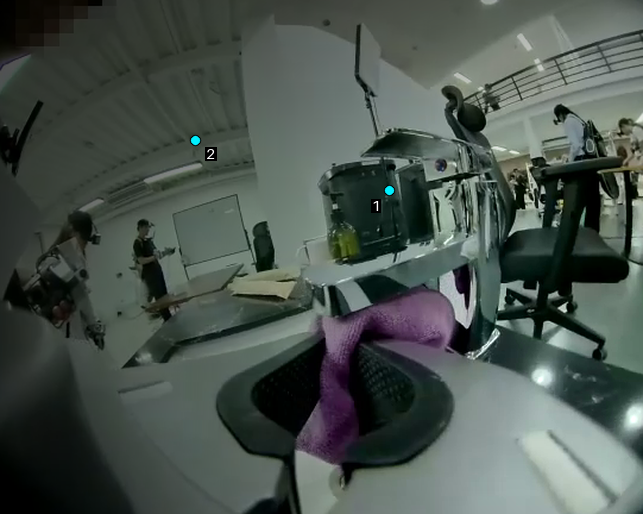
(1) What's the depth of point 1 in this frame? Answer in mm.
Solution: 1163 millimeters
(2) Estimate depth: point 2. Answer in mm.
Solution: 2370 millimeters
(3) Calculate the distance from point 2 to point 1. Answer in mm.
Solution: 3210 millimeters
